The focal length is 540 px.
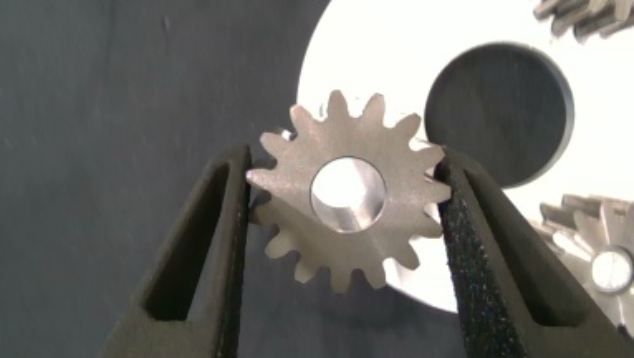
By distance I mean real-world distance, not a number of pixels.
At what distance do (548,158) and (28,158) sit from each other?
189 mm

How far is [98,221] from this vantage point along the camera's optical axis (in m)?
0.20

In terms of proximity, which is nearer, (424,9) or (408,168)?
(408,168)

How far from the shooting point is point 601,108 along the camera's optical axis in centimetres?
18.6

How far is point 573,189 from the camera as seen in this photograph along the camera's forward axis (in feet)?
0.62

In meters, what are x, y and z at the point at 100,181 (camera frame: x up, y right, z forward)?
(-0.001, -0.080, 0.196)

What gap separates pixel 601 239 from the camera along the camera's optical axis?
0.16 m

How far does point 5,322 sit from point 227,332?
16.5cm

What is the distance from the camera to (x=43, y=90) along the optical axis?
194mm

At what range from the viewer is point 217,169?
4.17 inches

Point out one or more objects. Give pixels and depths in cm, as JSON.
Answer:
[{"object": "white round disc", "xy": [389, 22], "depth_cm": 18.4}]

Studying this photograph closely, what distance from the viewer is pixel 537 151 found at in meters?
0.19

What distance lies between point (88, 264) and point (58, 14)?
93mm

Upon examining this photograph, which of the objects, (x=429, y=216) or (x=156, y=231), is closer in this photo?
(x=429, y=216)

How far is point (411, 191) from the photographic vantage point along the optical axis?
11.0 centimetres

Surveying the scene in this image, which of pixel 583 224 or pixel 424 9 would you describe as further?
pixel 424 9

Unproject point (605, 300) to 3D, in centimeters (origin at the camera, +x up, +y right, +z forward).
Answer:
(-3.6, 8.5, 16.1)

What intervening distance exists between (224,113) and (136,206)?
47 mm
